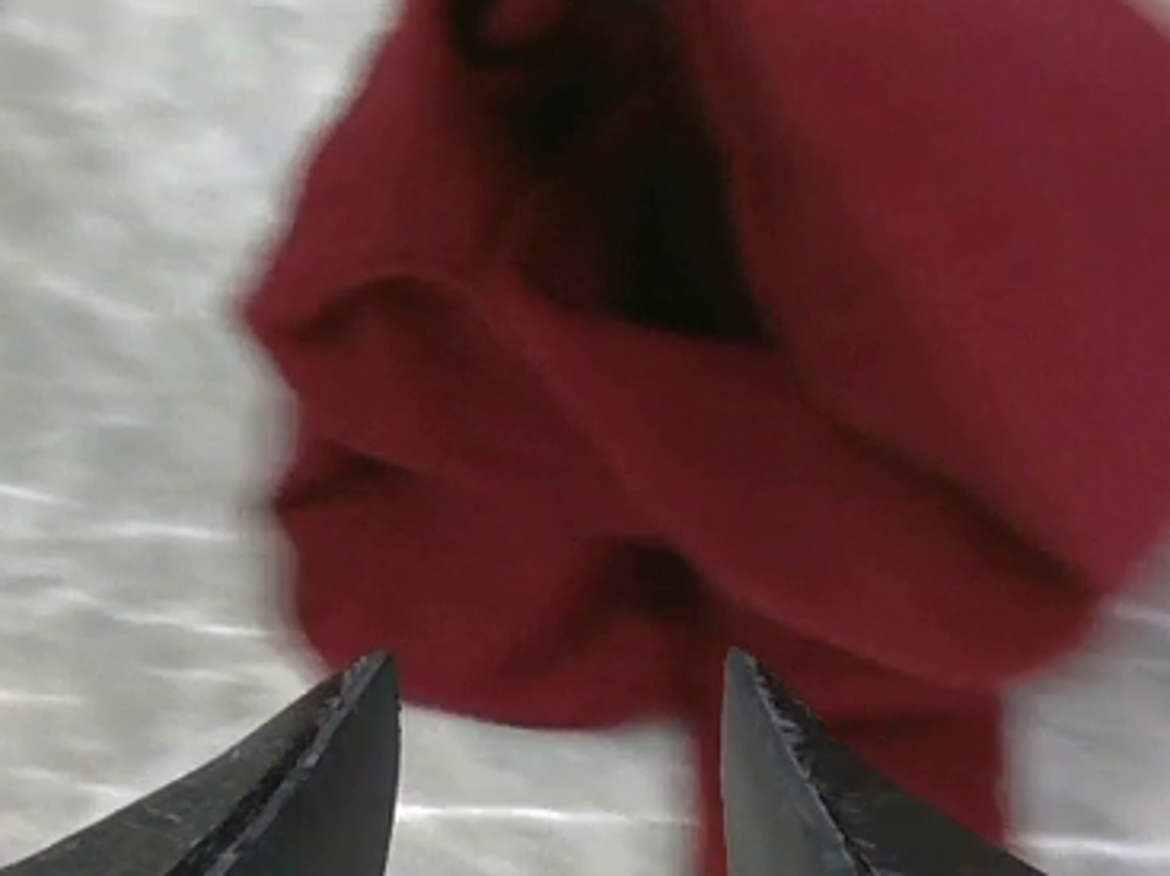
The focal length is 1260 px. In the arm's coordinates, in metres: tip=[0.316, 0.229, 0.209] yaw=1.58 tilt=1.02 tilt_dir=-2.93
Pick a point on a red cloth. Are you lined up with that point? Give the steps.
Red cloth: at (549, 495)
Where the gripper would land if lowered vertically: (817, 685)
Offset right in the image ≈ -0.046 m
Offset up in the image ≈ 0.041 m
Image right, in the arm's axes = (cos(yaw), sin(yaw)) = (cos(1.58), sin(1.58)) = (-0.009, 1.000)
Image up, in the arm's axes = (-sin(yaw), cos(yaw)) = (-1.000, -0.009)
Move = offset right · image right + offset up · image up = -0.046 · (-0.009, 1.000) + 0.041 · (-1.000, -0.009) = (-0.041, -0.046) m
Target = tip + move = (0.316, 0.229) + (-0.041, -0.046) = (0.275, 0.183) m
Length of the move = √((-0.041)² + (-0.046)²) = 0.062 m
Lined up (within 0.02 m)? 0.062 ≥ 0.02, so no
